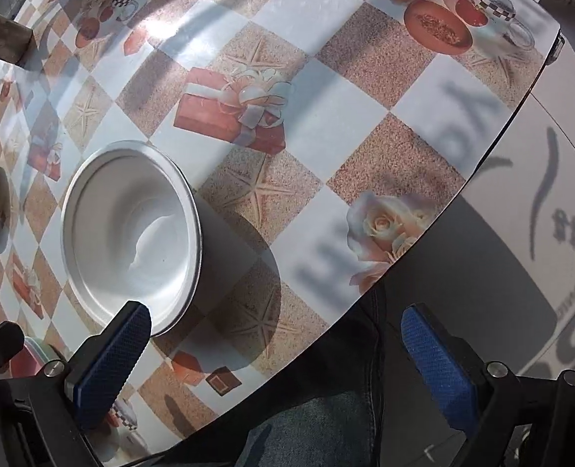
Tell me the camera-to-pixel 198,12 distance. 20.6 centimetres or so.
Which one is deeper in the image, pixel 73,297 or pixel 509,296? I'd go with pixel 509,296.
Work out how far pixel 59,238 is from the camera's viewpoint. Maybe 25.7 centimetres.
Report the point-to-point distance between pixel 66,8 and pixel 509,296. My estimate is 109.2 centimetres.
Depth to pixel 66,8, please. Depth: 25.9 centimetres.
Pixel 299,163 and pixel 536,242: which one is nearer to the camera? Pixel 299,163 is nearer.
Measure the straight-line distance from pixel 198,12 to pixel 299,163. I'd say 16.9 centimetres.
